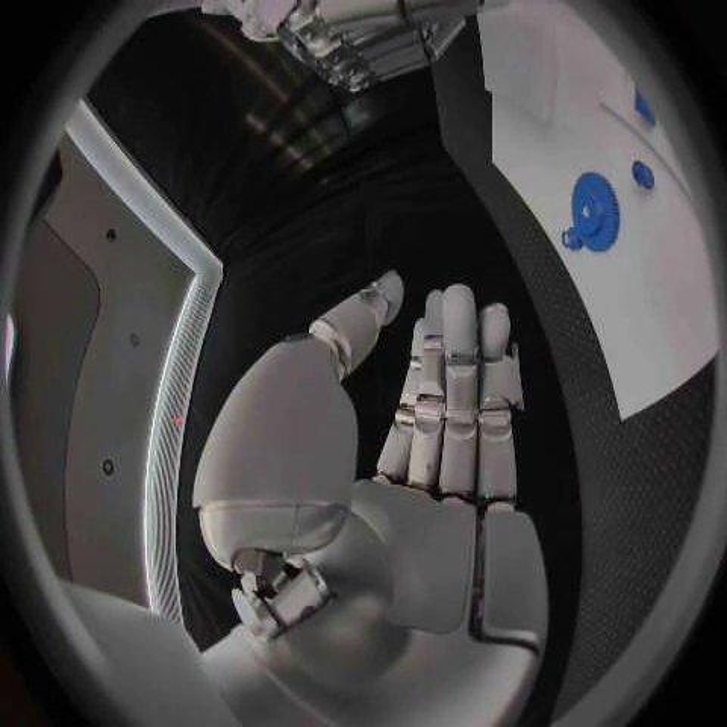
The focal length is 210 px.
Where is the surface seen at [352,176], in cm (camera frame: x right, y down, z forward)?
(-8.5, -89.3, 103.3)

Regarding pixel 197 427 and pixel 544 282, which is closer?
pixel 544 282

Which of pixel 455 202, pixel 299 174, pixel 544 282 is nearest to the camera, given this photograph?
pixel 544 282

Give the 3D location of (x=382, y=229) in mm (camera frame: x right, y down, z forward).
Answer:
(73, -487, 858)

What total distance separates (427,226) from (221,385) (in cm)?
121.9

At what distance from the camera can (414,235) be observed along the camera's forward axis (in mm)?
786

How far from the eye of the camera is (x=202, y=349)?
44.57 inches

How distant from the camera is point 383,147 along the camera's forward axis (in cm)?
97.6

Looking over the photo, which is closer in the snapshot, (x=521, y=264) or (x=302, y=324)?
(x=521, y=264)

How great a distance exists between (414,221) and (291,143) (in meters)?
0.804

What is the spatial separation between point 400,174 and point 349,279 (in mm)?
601

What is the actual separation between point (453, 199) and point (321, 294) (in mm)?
692

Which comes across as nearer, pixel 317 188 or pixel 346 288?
pixel 346 288

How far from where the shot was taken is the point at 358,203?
96.7cm

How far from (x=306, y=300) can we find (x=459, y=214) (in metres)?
0.738

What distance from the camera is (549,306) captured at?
0.226 meters

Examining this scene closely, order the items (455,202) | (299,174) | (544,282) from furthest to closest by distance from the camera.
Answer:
(299,174), (455,202), (544,282)

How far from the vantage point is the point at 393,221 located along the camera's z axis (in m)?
0.848

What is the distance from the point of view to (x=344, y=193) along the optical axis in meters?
1.039

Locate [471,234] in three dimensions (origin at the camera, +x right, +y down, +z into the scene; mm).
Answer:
(404, -396, 666)

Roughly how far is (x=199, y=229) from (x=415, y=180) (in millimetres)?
1486

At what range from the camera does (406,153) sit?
938 mm

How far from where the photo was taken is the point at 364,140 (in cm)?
92.0
